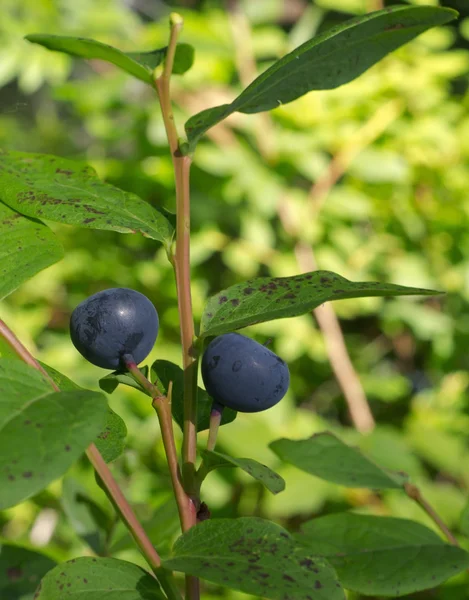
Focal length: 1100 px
What depth would a depth sensor at the camera report for the blueberry seen at (114, 327)? Round it.
5 inches

what is distance of the spotted leaf seen at (288, 299) to the camera
Round it.
5 inches

